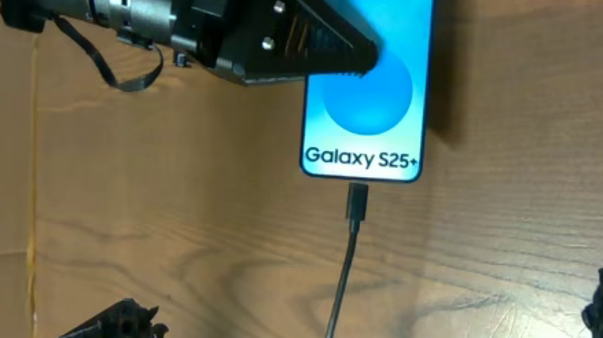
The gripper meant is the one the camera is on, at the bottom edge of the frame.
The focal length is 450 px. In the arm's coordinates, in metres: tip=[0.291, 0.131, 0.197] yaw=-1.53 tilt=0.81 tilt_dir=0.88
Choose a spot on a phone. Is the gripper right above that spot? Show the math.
Phone: pixel (364, 116)
Where the gripper would land: (573, 244)
Gap right in the image ≈ -0.097 m
Gap up in the image ≈ 0.075 m
Image right, in the arm's axes = (cos(yaw), sin(yaw)) = (cos(-1.53), sin(-1.53)) = (0.041, -0.999)
Image up, in the arm's axes = (-sin(yaw), cos(yaw)) = (0.999, 0.041)
Move = gap right × image right + gap up × image up = -0.097 × (0.041, -0.999) + 0.075 × (0.999, 0.041) = (0.071, 0.100) m
New position = tip + move = (0.291, 0.131) + (0.071, 0.100) = (0.362, 0.231) m
Length of the move = √(0.071² + 0.100²) = 0.123 m
Lined up (within 0.02 m)? 0.123 ≥ 0.02, so no
